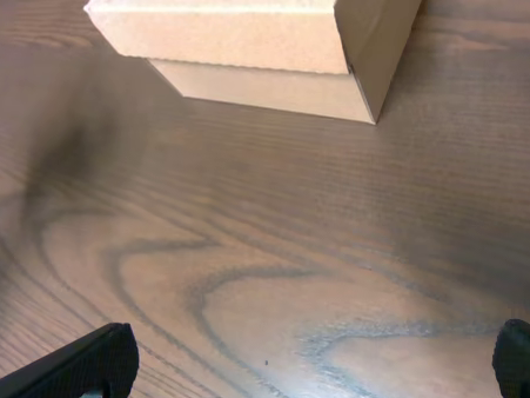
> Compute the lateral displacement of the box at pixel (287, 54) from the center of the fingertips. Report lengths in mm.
15 millimeters left
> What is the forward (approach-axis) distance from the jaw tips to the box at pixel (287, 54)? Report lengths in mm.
~161 millimeters
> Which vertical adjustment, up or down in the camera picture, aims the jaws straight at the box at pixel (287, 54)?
up
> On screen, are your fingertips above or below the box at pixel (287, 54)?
below
